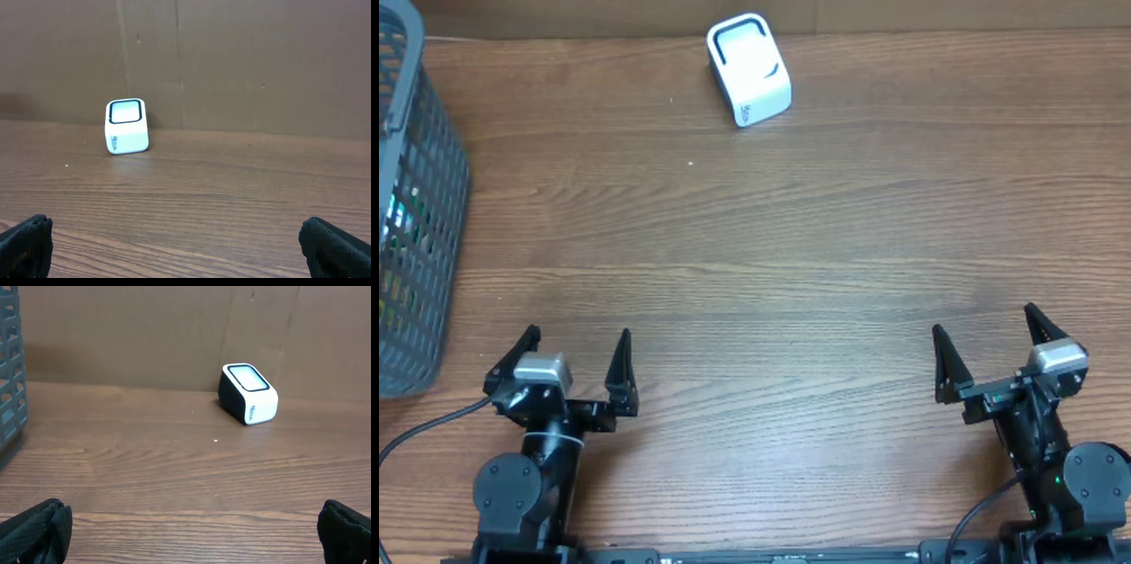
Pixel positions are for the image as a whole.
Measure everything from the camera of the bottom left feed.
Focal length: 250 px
- Whether the scanner at column 248, row 403 is to the gripper's right.
(A) Yes (B) No
- A
- Forward gap along the gripper's axis between gripper tips and the scanner at column 248, row 403?
(A) 8 inches (B) 15 inches
- B
